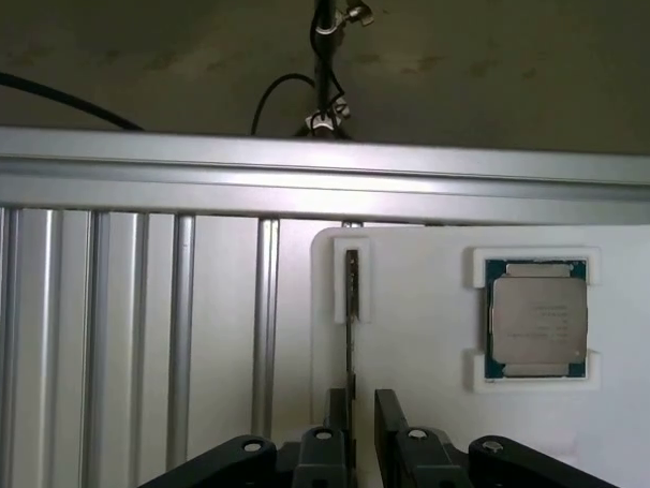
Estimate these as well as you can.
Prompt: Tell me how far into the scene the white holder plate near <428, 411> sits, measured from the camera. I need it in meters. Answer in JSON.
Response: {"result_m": 0.194}

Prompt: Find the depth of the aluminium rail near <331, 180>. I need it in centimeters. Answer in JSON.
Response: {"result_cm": 20.4}

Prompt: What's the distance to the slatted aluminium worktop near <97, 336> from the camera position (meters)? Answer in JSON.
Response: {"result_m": 0.200}

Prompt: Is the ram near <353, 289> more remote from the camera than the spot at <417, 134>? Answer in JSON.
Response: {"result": false}

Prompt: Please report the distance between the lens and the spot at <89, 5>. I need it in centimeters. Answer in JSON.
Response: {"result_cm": 107.4}

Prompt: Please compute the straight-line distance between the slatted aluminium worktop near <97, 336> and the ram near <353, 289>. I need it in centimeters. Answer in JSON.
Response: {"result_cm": 12.5}

